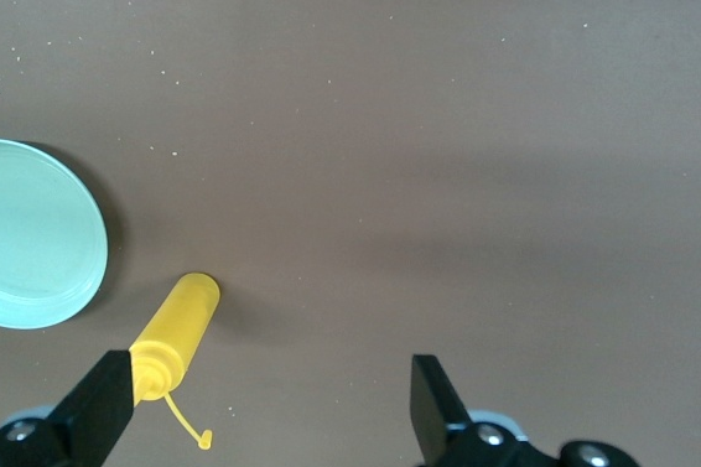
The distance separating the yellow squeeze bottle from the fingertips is 10 inches.
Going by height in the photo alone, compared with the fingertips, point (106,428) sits lower.
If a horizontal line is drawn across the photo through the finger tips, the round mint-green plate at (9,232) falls above it.
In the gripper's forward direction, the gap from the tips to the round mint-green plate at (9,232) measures 13 inches.
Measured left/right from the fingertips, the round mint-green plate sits 12 inches left.
